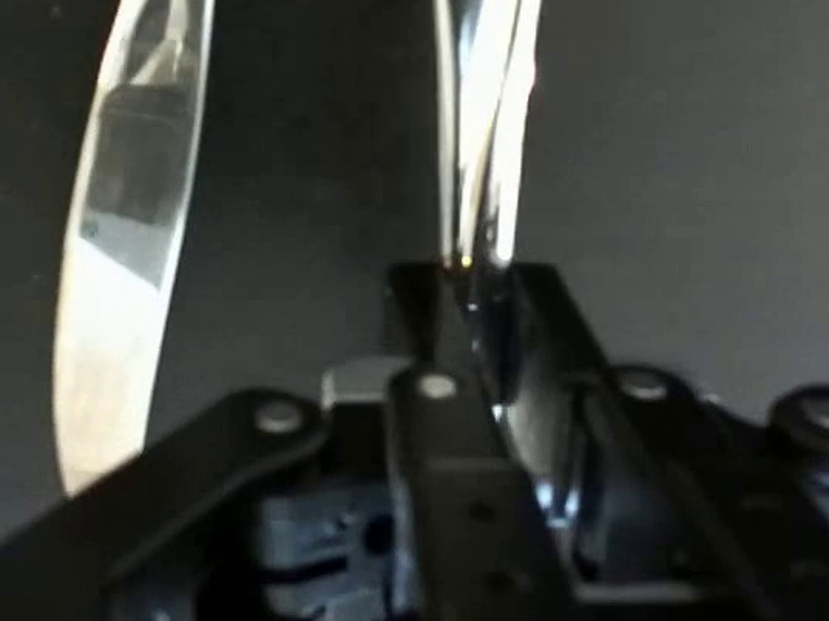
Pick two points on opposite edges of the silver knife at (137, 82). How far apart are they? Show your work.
Physical size: about 1.7 cm
Edge pixels: (100, 75), (203, 95)
Size in the image = sqrt((203 - 100)^2 + (95 - 75)^2) = 105 px
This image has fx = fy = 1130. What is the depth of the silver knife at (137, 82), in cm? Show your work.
Distance = focal length * physical size / size in the image = 1130 * 1.7 / 105 = 18.3 cm
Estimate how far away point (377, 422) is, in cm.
13.1
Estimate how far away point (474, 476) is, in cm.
10.3
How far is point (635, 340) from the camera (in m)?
0.205
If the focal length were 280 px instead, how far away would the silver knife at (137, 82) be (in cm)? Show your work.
Distance = focal length * physical size / size in the image = 280 * 1.7 / 105 = 4.5 cm
